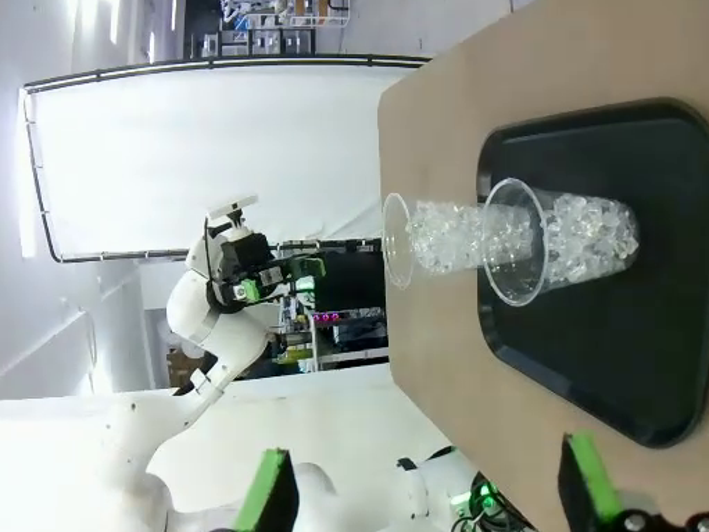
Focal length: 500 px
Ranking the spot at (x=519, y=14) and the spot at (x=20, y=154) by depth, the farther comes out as the spot at (x=20, y=154).
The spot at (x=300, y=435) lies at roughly 179 cm from the camera.
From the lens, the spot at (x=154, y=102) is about 231 cm away.
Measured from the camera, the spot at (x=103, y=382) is 408 cm away.
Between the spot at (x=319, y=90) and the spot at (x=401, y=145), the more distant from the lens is the spot at (x=319, y=90).
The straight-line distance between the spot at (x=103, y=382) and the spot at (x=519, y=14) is 458 cm.
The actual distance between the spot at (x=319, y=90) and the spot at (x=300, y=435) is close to 164 cm.
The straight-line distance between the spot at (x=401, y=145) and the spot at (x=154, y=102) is 192 cm.
